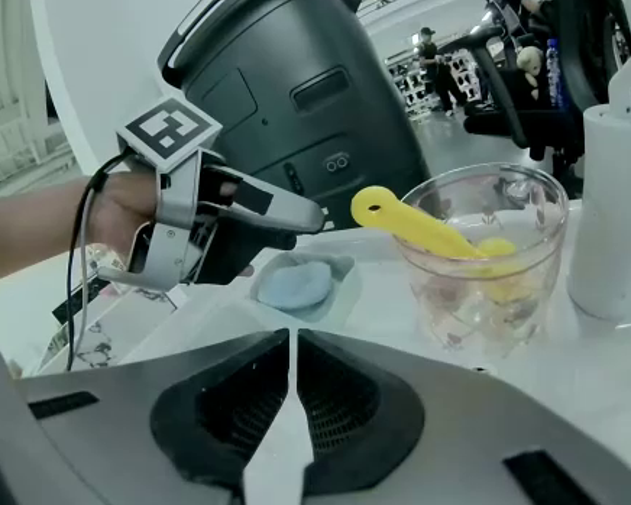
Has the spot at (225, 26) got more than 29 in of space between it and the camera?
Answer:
nope
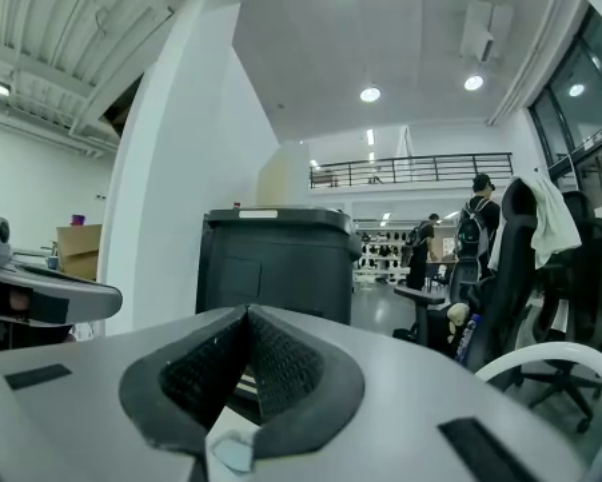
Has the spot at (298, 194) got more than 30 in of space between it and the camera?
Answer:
yep
